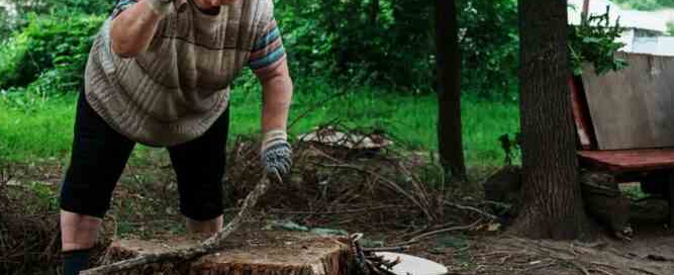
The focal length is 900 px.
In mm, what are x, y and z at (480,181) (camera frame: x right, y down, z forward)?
(1200, 368, 7479)

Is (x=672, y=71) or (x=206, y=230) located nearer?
(x=206, y=230)

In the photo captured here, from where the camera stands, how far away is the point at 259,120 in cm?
1147

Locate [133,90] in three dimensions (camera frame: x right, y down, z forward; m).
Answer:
(-0.73, -0.17, 3.31)

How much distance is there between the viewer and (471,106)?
569 inches

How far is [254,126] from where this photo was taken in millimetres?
10866

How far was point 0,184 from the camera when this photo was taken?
4667 millimetres

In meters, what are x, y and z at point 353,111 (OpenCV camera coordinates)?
(0.23, -0.37, 12.93)

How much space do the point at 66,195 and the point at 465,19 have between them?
44.0ft

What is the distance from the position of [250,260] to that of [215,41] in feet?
2.55

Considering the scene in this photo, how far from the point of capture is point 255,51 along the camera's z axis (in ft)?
11.0

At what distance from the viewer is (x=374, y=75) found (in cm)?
1579

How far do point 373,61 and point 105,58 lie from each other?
12723 millimetres

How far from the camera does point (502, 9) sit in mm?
16443

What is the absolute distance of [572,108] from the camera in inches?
219

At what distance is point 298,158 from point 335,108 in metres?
7.02

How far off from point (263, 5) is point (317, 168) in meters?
3.31

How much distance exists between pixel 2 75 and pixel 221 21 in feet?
47.2

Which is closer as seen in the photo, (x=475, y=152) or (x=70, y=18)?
(x=475, y=152)

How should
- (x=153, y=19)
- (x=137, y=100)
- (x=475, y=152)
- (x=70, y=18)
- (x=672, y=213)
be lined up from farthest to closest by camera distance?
(x=70, y=18)
(x=475, y=152)
(x=672, y=213)
(x=137, y=100)
(x=153, y=19)

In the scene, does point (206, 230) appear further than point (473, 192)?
No

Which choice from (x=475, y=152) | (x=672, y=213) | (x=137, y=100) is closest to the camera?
(x=137, y=100)

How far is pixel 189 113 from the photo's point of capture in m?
3.45
